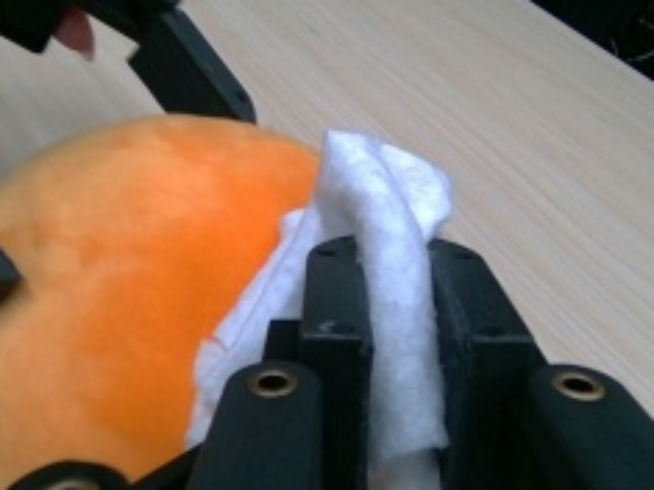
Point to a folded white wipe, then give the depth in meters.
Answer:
(385, 204), 0.093 meters

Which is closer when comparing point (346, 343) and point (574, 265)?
point (346, 343)

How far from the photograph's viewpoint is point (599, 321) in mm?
273

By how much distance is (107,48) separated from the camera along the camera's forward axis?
32.7 centimetres

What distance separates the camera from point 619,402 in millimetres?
63

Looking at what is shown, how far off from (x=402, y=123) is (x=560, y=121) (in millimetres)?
125

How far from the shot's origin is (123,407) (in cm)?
9.4

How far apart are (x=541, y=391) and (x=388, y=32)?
0.398 metres

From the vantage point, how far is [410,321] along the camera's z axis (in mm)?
84

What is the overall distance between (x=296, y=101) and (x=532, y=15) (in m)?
0.300

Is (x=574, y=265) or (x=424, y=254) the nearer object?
(x=424, y=254)

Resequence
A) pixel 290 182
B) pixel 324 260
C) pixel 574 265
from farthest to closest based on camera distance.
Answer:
pixel 574 265 > pixel 290 182 > pixel 324 260

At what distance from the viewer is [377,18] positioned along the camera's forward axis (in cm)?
43.8

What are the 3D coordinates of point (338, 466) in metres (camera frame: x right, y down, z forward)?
(0.001, 0.027, 0.073)

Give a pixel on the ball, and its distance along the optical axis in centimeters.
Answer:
(115, 254), 12.1 centimeters

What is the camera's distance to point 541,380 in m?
0.068

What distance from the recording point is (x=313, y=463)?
56 millimetres

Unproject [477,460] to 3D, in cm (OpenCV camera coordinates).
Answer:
(1.8, 2.7, 7.4)

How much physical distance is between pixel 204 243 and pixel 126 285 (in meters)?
0.020
